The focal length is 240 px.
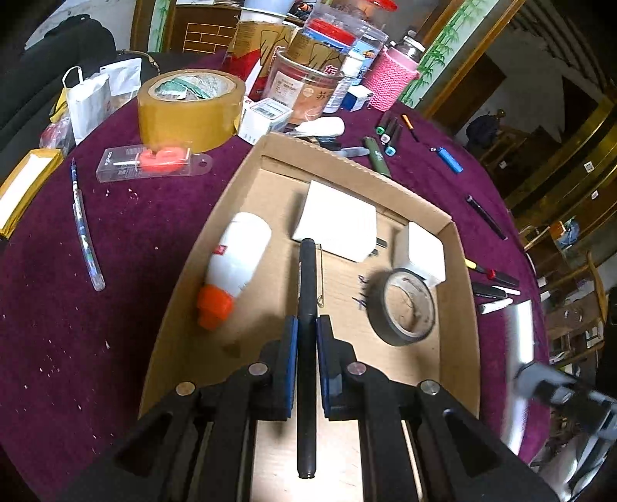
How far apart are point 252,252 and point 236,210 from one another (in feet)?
0.155

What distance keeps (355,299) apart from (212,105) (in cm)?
19.1

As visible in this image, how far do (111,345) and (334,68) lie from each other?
303 mm

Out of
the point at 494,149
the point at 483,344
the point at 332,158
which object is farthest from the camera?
the point at 494,149

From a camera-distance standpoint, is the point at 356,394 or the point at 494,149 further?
the point at 494,149

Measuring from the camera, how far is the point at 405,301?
7.19 inches

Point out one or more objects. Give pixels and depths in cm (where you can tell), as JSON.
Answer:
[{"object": "orange cap", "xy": [216, 306], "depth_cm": 11.6}, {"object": "black pen", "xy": [307, 294], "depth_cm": 13.3}, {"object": "brown tape roll", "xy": [191, 108], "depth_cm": 14.3}, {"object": "pink cup", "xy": [391, 78], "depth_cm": 33.6}, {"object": "clear pen", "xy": [84, 231]}, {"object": "open cardboard box", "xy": [461, 270], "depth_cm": 18.5}]

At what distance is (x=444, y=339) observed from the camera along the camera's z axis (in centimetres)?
17.4

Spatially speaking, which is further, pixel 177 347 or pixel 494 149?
pixel 494 149

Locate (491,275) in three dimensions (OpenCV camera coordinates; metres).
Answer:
(0.274, 0.024, 0.274)

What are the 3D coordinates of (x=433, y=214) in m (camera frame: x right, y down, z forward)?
(0.125, -0.044, 0.207)

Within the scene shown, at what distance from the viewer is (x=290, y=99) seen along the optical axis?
21.4 centimetres

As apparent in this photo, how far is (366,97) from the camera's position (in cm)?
34.2

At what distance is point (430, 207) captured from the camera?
202 millimetres

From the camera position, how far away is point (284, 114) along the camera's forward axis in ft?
0.665

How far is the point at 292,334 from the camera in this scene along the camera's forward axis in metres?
0.104

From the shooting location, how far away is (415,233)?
0.193m

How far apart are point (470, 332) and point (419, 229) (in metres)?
0.102
